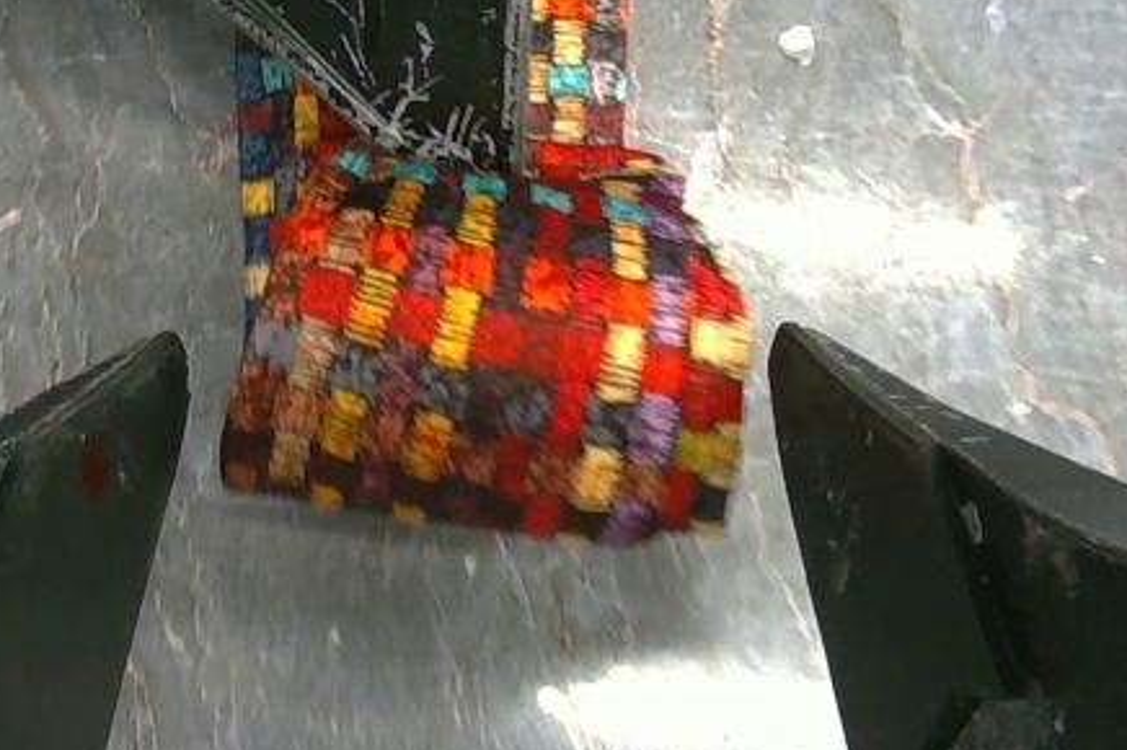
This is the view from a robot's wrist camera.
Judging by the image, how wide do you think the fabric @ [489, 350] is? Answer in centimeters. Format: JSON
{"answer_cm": 6.6}
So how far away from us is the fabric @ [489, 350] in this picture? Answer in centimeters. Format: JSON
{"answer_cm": 13.6}
